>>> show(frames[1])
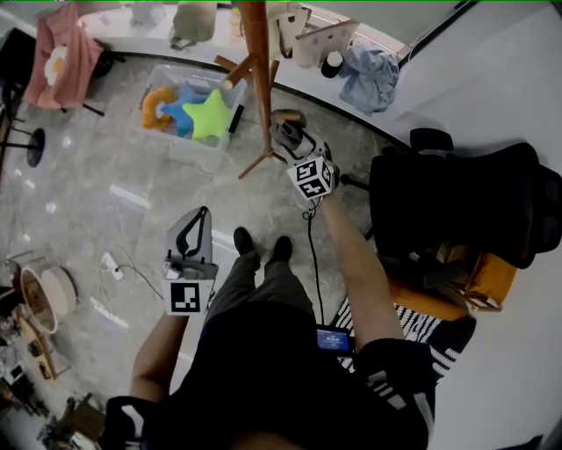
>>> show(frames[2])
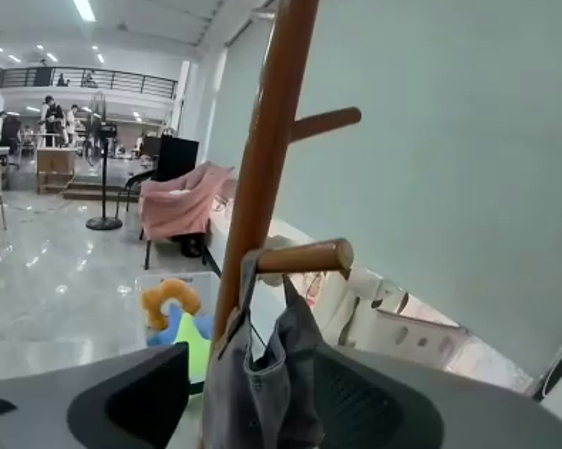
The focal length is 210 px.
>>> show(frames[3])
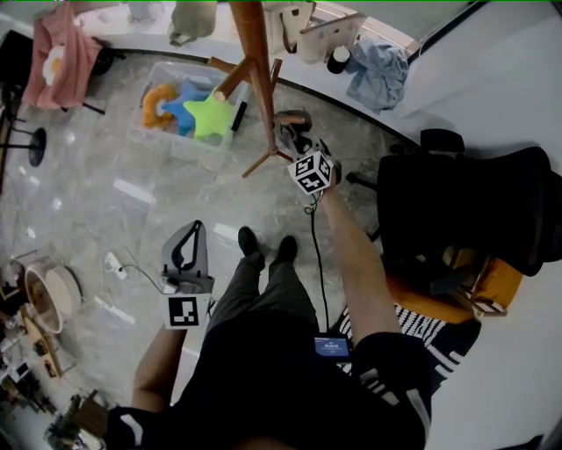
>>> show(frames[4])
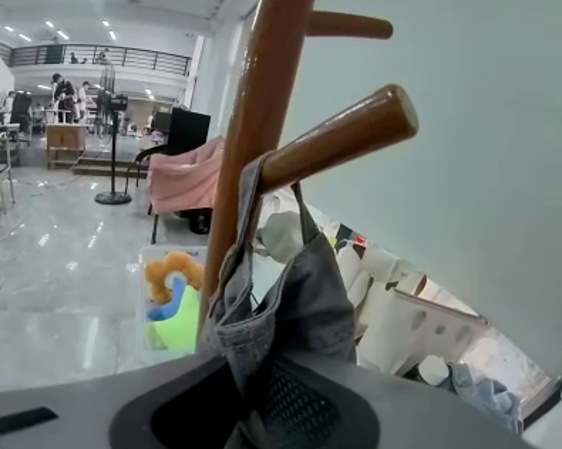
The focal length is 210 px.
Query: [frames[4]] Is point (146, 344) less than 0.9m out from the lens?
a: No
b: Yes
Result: b: Yes
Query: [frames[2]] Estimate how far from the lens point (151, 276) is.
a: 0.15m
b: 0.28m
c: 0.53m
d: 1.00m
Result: d: 1.00m
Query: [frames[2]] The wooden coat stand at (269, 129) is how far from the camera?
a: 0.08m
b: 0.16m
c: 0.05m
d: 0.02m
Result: b: 0.16m
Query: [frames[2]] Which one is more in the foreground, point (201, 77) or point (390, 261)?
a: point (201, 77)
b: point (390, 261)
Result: b: point (390, 261)
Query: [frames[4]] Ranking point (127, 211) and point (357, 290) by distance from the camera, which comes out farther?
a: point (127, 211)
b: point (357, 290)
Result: a: point (127, 211)
